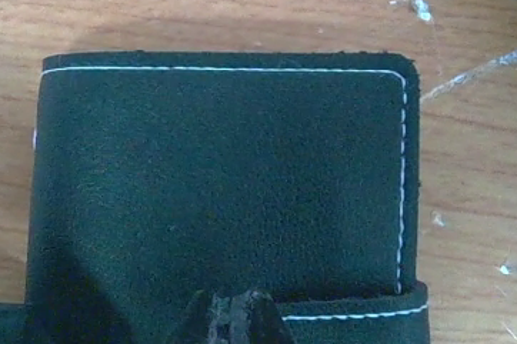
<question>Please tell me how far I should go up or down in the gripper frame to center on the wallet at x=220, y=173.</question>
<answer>Up 1.6 centimetres</answer>
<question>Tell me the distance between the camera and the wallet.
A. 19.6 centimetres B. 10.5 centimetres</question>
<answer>B</answer>
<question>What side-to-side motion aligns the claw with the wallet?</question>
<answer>Left 0.3 centimetres</answer>
